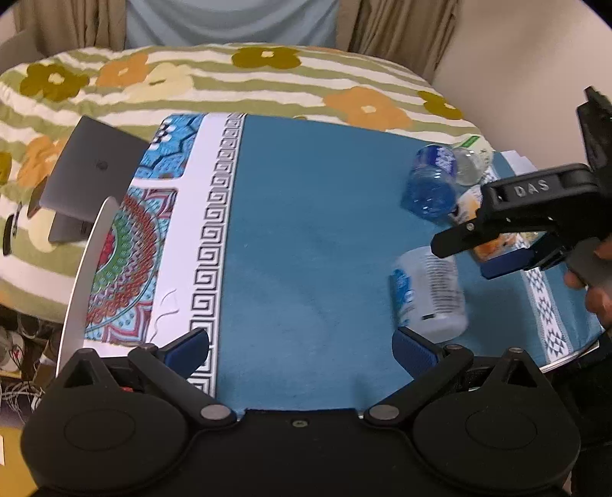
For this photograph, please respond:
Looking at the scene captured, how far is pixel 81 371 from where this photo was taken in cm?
7.1

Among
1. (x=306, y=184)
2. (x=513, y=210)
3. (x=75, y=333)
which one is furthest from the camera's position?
(x=306, y=184)

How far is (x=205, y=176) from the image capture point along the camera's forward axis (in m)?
0.308

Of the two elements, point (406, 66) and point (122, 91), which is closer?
point (122, 91)

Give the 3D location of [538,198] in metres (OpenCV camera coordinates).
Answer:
(0.124, -0.034, 0.107)

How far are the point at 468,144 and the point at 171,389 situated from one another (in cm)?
45.0

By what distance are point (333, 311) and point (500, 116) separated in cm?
115.1

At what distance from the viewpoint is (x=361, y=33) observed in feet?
3.527

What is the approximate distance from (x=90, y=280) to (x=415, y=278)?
0.287 m

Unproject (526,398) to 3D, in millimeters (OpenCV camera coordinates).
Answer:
(62, 36, 53)

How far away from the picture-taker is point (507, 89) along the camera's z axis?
735 mm

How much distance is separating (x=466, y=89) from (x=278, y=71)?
865 mm

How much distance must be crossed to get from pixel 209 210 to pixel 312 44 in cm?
147.2

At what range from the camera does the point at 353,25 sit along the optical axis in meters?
1.028

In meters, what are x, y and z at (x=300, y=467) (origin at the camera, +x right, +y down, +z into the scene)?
(0.000, 0.039, 0.045)

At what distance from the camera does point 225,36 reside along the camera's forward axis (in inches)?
42.37

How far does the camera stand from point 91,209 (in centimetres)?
42.3

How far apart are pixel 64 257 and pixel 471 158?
2.426 ft

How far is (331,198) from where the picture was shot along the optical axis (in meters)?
0.317

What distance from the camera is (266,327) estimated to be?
23.6 centimetres

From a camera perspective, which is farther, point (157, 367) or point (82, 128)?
point (82, 128)

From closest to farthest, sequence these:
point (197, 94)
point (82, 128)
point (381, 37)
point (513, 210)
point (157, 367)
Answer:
point (157, 367) < point (513, 210) < point (82, 128) < point (197, 94) < point (381, 37)

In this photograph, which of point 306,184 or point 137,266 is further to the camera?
point 306,184
